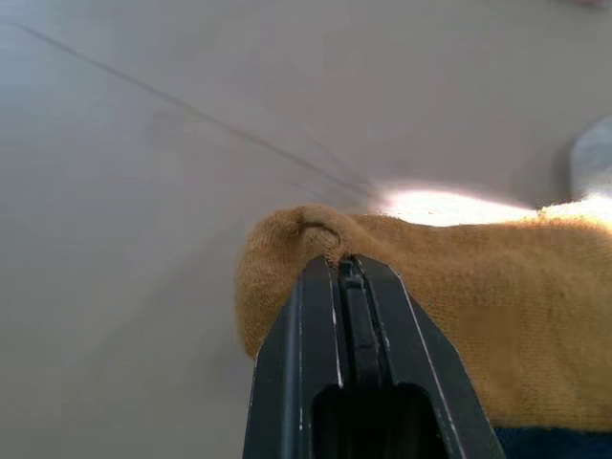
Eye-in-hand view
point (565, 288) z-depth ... 110 mm
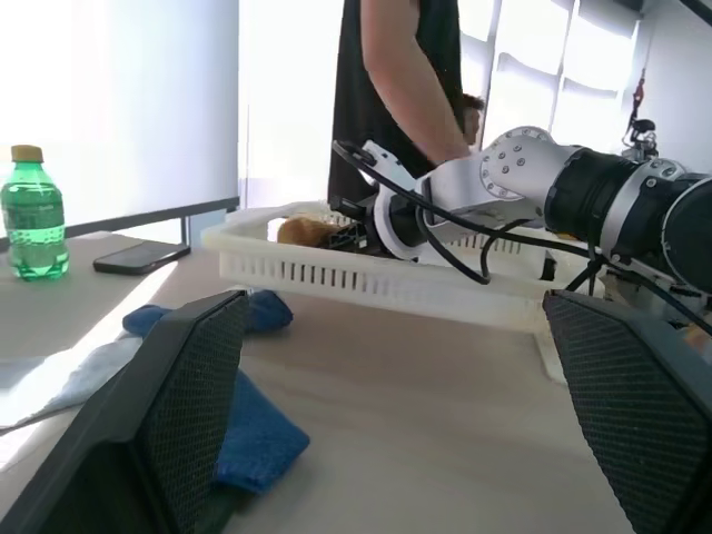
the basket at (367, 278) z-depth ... 362 mm
